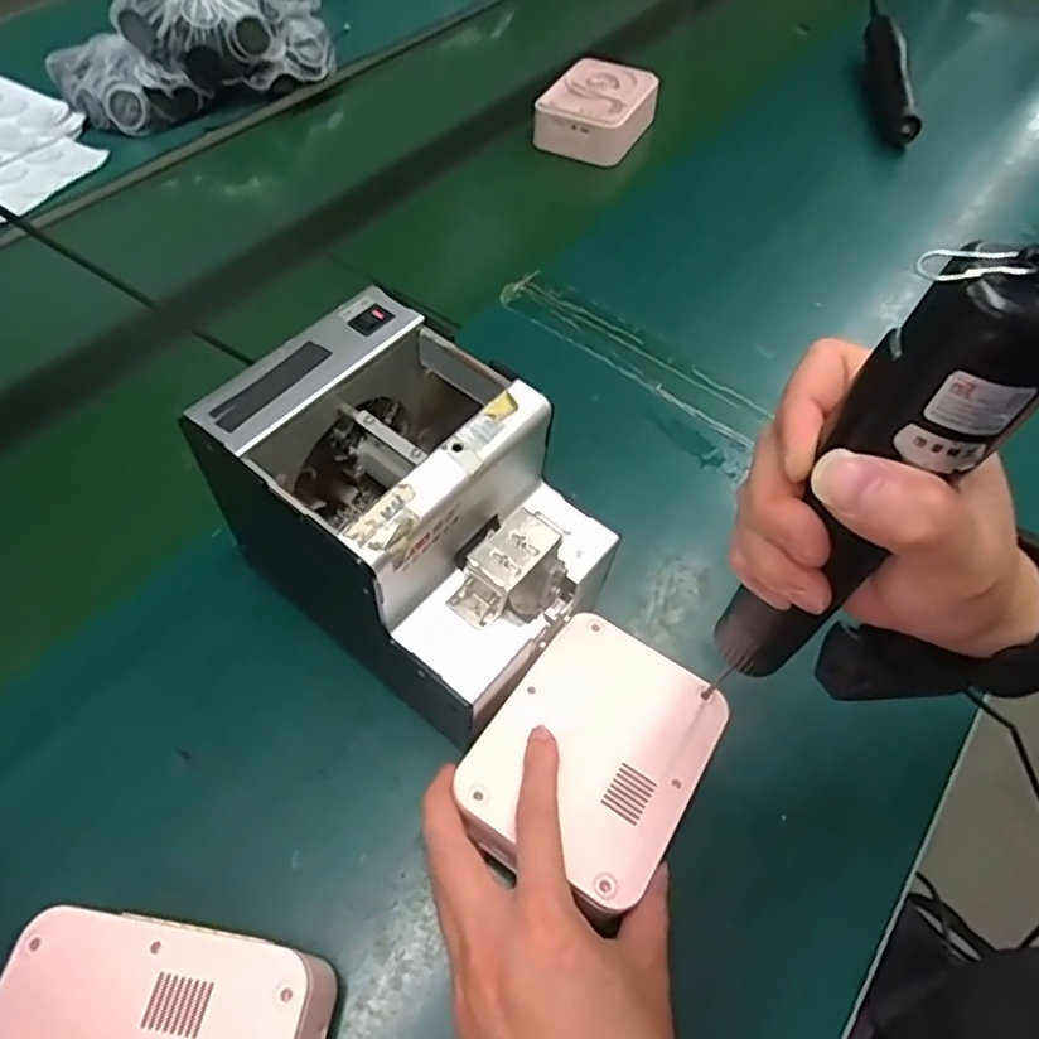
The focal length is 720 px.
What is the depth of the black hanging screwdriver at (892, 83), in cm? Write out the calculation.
Edges: (872, 0), (902, 149)
Actual size across the view ≈ 16.8 cm
Apparent size = √((902 − 872)² + (149 − 0)²) = 152 px
Depth = focal length × actual size / apparent size = 720 × 16.8 / 152 = 79.6 cm
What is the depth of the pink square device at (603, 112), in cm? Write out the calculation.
Edges: (535, 112), (655, 112)
Actual size across the view ≈ 12.9 cm
Apparent size = 655 − 535 = 120 px
Depth = focal length × actual size / apparent size = 720 × 12.9 / 120 = 77.4 cm
